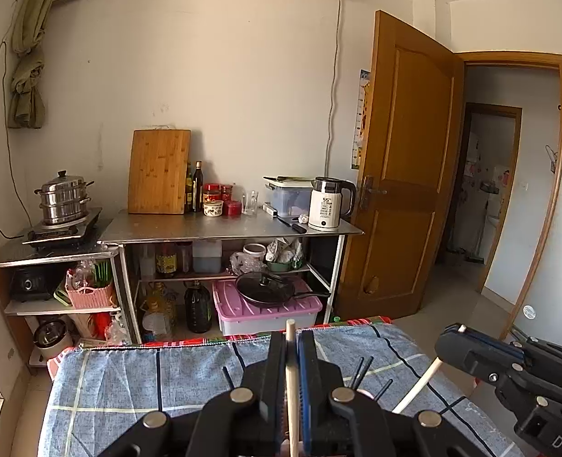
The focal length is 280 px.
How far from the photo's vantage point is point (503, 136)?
2373 millimetres

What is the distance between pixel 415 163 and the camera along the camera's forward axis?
4.867ft

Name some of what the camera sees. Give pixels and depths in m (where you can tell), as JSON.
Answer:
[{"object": "cutting board", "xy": [159, 172], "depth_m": 1.327}, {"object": "wooden door", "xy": [408, 172], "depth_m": 1.481}, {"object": "steamer pot", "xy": [64, 196], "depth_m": 0.946}, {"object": "blue checked cloth", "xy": [134, 377], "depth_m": 0.404}, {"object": "pale chopstick", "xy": [292, 409]}, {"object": "metal shelf", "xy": [229, 226], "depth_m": 1.270}]

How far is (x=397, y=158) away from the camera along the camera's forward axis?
1.428m

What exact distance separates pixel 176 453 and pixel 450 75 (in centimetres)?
202.6

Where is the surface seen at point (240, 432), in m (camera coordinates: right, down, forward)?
(-0.012, 0.056, 0.063)

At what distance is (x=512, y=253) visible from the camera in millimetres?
2063

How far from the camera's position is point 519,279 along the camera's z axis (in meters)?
1.969

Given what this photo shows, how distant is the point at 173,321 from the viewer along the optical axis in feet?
4.807

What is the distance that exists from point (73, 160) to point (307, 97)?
1349mm

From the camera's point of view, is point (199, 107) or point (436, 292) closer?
point (199, 107)

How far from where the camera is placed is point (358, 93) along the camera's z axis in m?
1.621

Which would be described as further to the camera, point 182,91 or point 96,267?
point 182,91

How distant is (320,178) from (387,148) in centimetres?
44.6

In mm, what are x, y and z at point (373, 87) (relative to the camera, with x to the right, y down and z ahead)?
(458, -736, 1253)

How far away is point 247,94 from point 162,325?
1.318 metres

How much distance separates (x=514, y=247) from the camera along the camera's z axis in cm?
204.8
